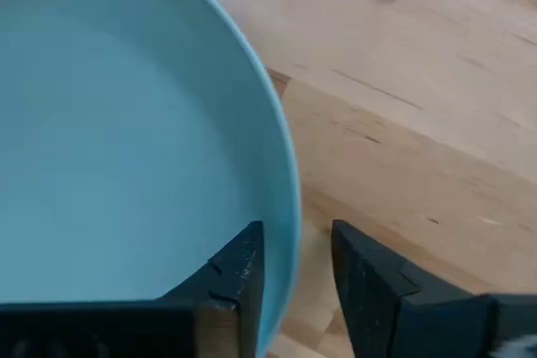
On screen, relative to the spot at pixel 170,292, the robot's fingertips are higher.
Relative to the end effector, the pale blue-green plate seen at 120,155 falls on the left.
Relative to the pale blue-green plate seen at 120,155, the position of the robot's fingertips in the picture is lower.
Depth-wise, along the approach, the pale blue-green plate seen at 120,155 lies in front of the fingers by 2.2 cm.
